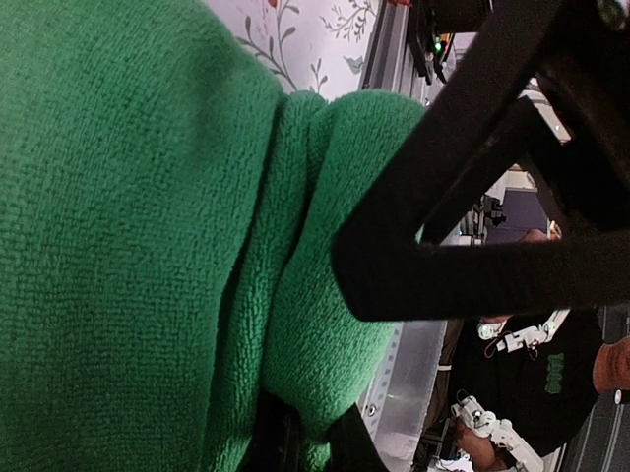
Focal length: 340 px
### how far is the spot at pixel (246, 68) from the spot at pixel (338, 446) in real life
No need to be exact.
0.09 metres

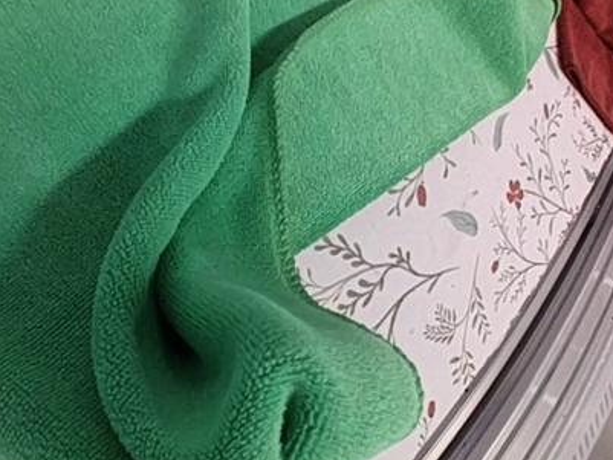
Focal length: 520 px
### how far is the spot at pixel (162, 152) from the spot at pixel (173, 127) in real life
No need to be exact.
0.01 metres

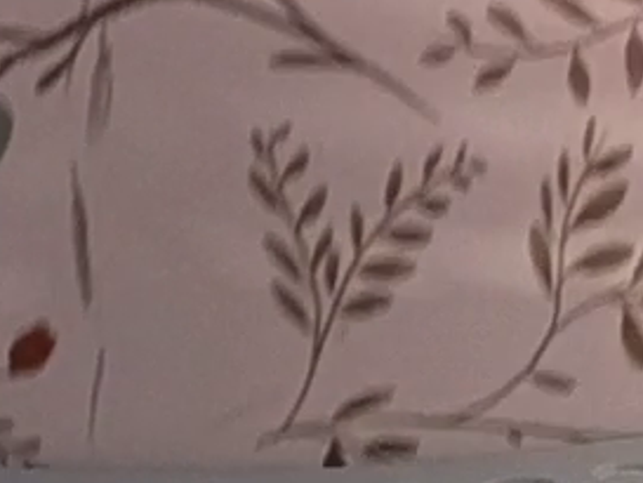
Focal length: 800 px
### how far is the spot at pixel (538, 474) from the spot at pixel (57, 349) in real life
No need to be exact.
0.07 metres

